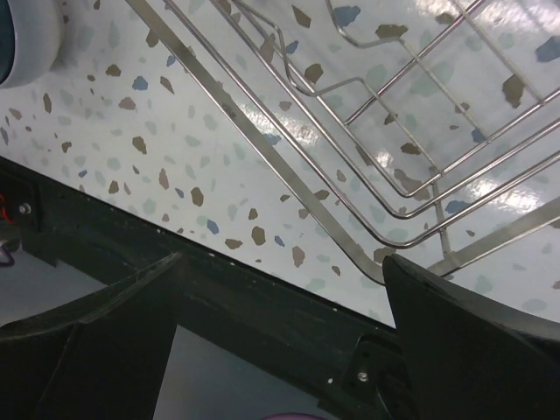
Would moving the gripper 42 mm in its pointing direction leave it still before the rack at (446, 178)? (yes/no) -> yes
How far to the side of the end effector does the rack lie, in millimetres? Answer in a sentence. -> It's 111 mm right.
How far in front of the end effector tip, along its axis, is the white bowl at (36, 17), in millimetres? Tell me briefly. -> Around 211 mm to go.
how much do we shift the wrist sideways to center the fingers on the white bowl
I need it in millimetres. Tell me briefly. -> Looks like 198 mm left.
